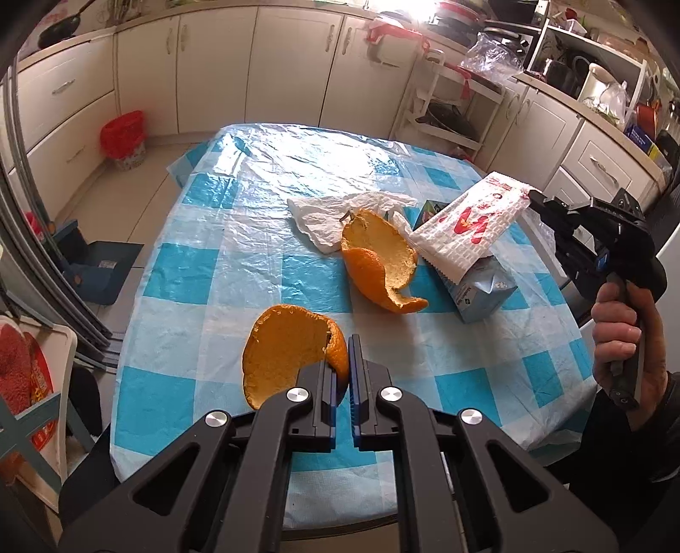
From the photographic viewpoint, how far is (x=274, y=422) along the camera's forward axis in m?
0.064

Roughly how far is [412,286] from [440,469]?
0.642 feet

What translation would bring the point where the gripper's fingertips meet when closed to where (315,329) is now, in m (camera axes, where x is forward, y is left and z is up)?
(-0.011, 0.010, 0.010)

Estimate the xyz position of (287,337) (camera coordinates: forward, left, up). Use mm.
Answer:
(124, 24, -30)

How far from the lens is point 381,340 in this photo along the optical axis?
191 millimetres

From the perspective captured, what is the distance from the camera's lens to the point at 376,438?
65 mm

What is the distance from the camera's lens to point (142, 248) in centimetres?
67.6

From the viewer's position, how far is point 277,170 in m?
0.301

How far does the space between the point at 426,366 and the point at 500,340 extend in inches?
3.71

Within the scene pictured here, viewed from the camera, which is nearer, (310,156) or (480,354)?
(480,354)

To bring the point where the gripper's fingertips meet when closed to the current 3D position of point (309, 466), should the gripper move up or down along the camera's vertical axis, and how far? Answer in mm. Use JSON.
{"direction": "down", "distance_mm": 76}

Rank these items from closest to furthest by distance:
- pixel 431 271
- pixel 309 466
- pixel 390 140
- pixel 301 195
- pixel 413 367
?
1. pixel 309 466
2. pixel 413 367
3. pixel 431 271
4. pixel 301 195
5. pixel 390 140

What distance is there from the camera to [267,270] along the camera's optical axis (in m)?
0.208

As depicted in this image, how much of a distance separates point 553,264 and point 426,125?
74.0cm

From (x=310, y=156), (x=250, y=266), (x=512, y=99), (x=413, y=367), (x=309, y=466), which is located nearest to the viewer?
(x=309, y=466)

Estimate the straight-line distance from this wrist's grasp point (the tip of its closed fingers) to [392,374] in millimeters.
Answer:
69

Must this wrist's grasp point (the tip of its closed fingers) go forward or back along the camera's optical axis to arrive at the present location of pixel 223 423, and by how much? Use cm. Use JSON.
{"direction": "back", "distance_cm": 6.9}

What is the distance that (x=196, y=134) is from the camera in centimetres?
105.9

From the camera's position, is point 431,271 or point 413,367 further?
point 431,271

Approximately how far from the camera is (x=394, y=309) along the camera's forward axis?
18.1 cm

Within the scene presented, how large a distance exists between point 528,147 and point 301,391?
45.34 inches

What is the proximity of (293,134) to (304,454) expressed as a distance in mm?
417

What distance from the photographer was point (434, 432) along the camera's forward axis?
59 millimetres

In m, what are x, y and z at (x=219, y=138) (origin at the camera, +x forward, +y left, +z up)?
(0.322, 0.175, 0.205)

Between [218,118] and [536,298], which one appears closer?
[536,298]

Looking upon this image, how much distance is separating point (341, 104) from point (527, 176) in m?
0.885

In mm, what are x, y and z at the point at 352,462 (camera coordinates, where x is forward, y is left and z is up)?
(130, -9, -112)
